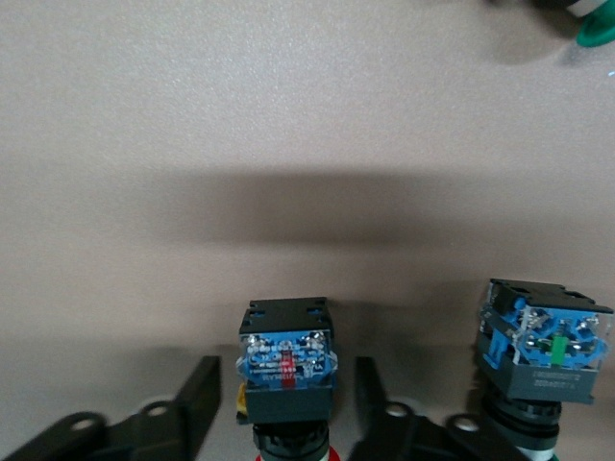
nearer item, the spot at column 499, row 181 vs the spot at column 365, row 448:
The spot at column 365, row 448.
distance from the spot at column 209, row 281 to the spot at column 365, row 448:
96 mm.
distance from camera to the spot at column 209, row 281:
160 mm.
